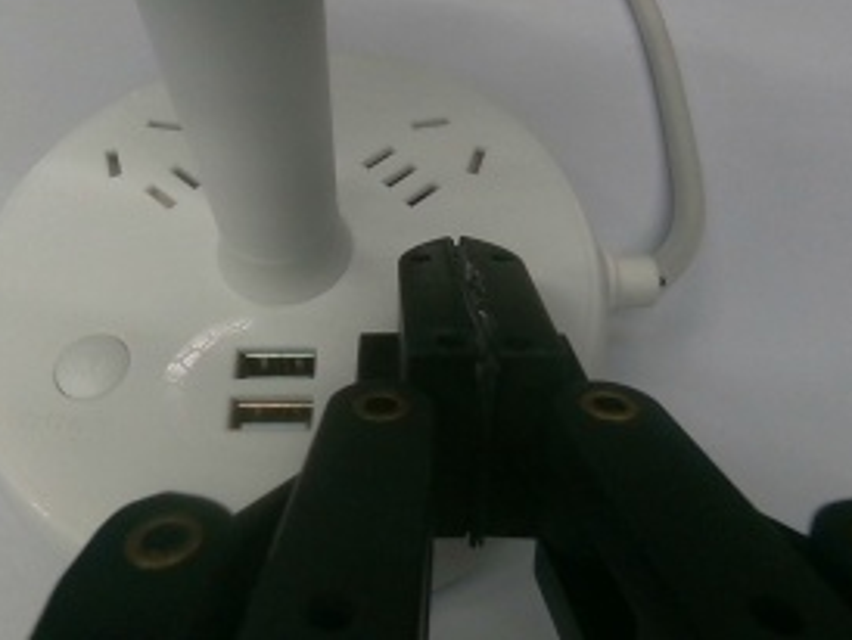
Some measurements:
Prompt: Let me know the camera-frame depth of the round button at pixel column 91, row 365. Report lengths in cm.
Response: 11.3 centimetres.

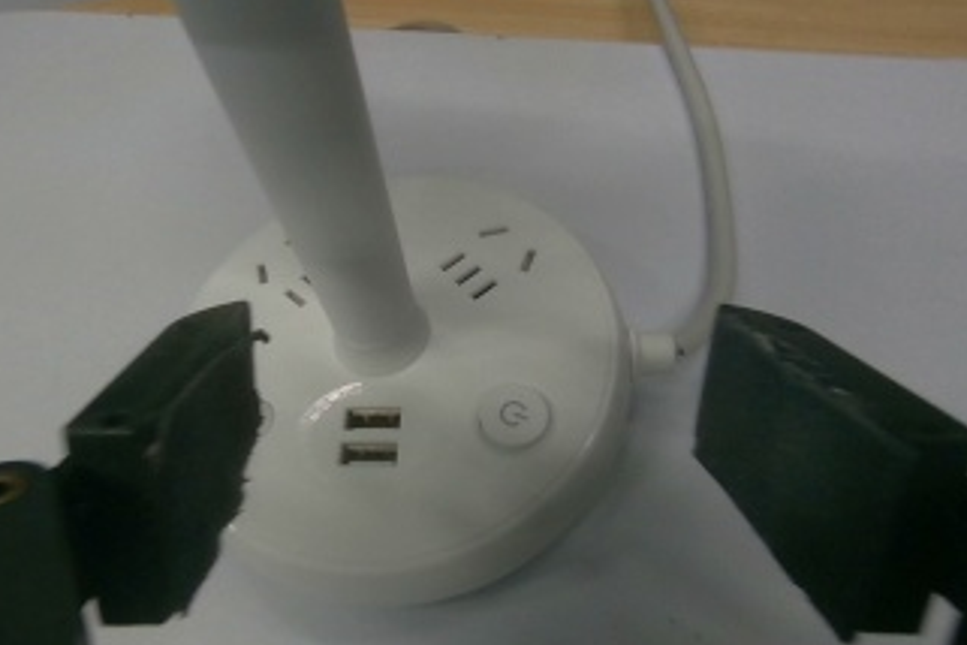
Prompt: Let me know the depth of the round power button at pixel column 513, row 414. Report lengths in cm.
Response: 14.7 centimetres.

